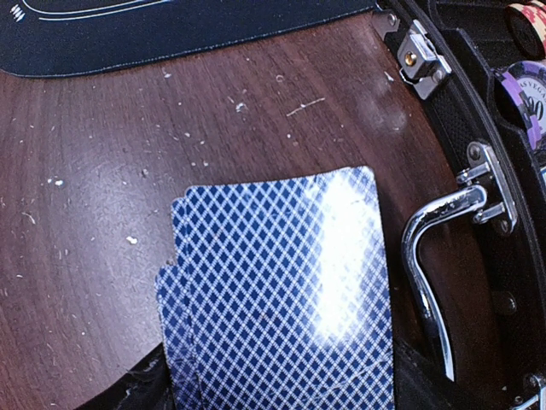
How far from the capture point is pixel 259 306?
0.259ft

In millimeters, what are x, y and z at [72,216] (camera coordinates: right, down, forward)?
(-89, 6, 105)

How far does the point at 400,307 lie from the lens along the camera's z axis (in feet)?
0.323

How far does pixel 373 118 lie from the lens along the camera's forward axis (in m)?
0.114

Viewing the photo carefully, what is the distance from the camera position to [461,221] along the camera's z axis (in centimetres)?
10.5

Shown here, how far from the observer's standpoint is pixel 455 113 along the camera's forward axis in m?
0.094

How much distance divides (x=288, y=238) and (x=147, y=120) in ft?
0.266

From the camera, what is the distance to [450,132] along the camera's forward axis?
0.335ft

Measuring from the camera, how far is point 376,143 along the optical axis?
112 millimetres

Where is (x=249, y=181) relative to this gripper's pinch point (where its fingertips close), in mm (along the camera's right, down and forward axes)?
(-12, -63, 16)

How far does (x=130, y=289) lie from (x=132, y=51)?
113 millimetres

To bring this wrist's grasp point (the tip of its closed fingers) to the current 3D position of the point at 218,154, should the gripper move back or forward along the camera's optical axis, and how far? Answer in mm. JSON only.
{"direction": "forward", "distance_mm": 19}

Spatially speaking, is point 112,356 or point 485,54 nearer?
point 112,356

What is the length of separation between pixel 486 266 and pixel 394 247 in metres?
0.046

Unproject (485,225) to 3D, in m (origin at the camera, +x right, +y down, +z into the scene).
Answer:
(0.082, 0.009, 0.094)

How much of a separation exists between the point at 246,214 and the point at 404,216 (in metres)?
0.062

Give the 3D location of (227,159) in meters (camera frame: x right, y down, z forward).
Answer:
(-0.019, -0.017, 0.110)

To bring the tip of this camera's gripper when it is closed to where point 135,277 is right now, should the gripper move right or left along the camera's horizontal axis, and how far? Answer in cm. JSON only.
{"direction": "left", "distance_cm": 5.6}

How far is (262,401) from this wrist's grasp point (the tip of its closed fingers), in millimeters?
22

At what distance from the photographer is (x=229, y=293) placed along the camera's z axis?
3.15 inches

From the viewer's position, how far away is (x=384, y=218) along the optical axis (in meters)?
0.106

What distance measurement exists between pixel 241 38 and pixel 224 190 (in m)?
0.080

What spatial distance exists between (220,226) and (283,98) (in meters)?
0.062

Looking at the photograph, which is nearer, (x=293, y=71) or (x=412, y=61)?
(x=412, y=61)
